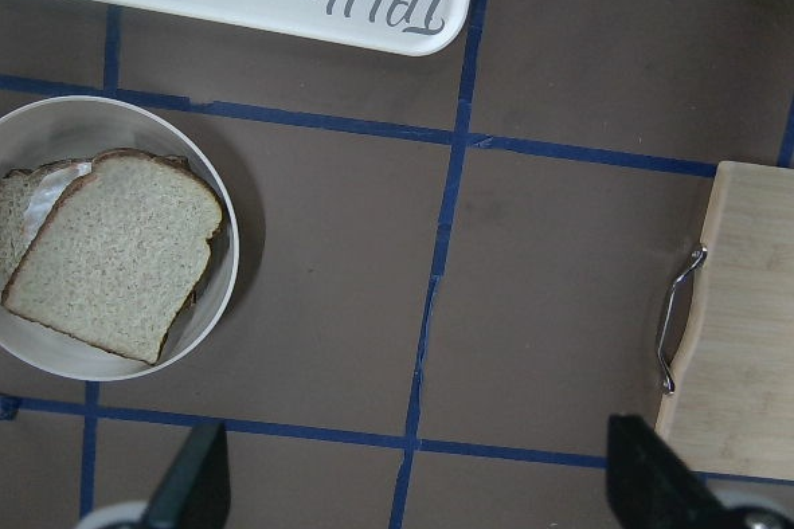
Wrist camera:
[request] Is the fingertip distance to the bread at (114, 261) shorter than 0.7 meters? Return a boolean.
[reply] true
